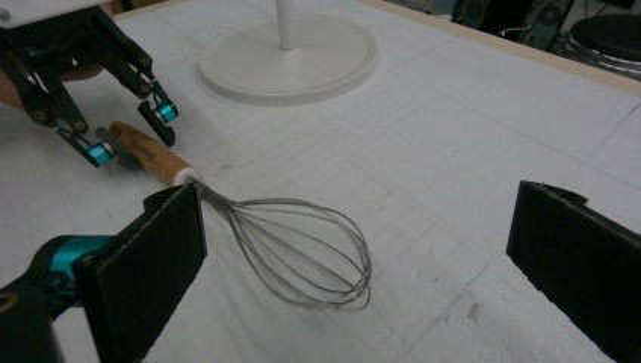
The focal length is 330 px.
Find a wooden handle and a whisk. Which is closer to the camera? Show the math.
Wooden handle: at (161, 162), depth ≈ 24.4 cm
Whisk: at (301, 241), depth ≈ 21.2 cm
Compare the depths: 21.2 < 24.4
Closer to the camera: whisk
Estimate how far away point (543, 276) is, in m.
0.08
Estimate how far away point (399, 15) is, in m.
0.47
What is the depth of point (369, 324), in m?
0.17
